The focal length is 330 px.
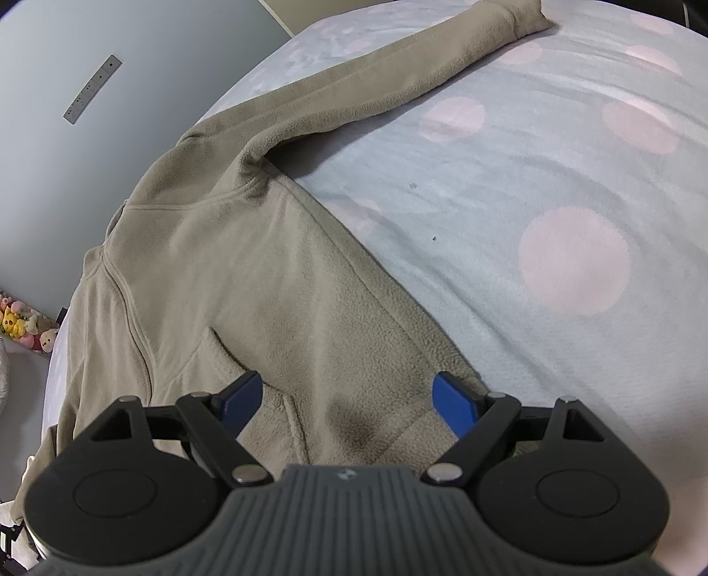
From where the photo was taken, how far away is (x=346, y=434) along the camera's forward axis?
172 mm

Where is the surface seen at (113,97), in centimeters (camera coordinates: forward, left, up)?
(111.8, 121.7, 100.8)

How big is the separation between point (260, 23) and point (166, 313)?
1.692 m

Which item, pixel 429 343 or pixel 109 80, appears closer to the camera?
pixel 429 343

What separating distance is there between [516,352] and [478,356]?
2.1 centimetres

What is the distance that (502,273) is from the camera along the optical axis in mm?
175

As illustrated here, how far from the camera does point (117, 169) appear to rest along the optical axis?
4.423 feet

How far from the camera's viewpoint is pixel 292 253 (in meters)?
0.260

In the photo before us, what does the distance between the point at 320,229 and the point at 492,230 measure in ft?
0.425

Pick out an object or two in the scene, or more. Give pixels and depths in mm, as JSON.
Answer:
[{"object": "soft pale blue blanket", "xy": [553, 169], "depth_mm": 182}, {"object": "bed", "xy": [509, 186], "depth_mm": 196}, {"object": "beige fleece garment", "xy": [248, 266], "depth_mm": 285}]

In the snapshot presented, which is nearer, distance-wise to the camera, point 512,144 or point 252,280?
point 512,144

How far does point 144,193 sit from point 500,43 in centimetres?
48.8

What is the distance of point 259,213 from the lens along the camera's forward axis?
0.314 m

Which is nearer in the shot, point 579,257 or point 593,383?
point 593,383

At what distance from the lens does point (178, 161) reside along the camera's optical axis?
38.2 centimetres

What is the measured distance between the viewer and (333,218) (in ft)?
0.855

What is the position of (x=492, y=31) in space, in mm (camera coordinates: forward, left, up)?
(256, -156, 295)

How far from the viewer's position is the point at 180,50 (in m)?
1.145
